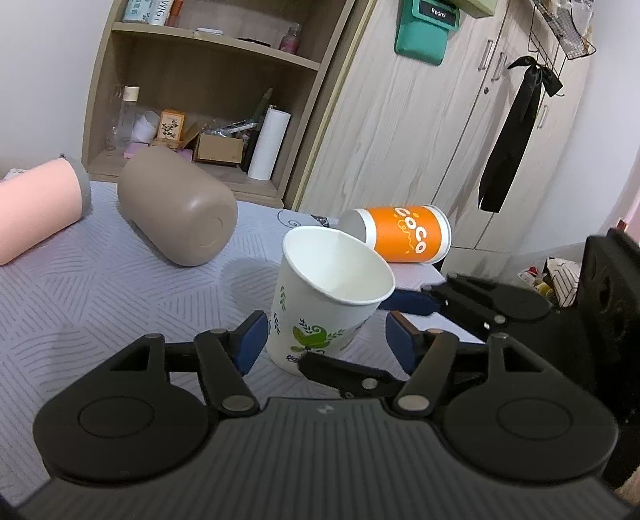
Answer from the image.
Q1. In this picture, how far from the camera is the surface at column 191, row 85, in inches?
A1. 27.0

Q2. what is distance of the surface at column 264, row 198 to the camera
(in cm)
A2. 64.7

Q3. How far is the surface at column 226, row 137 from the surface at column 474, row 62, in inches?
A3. 26.1

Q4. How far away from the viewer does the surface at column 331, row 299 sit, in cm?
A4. 13.3

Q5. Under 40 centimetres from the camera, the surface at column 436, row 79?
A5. No

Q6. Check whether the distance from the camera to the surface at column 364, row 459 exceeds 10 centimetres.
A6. No

